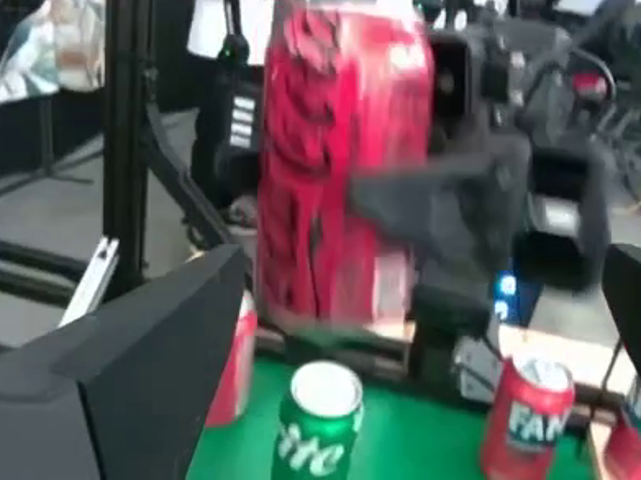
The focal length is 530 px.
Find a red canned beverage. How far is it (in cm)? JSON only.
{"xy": [531, 407], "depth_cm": 44.7}
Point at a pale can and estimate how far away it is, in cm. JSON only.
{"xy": [320, 408], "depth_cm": 37.9}
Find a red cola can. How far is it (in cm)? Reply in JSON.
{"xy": [350, 67], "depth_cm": 18.2}
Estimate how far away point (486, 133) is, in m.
0.22
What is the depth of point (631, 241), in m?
3.16
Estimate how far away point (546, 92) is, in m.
0.31
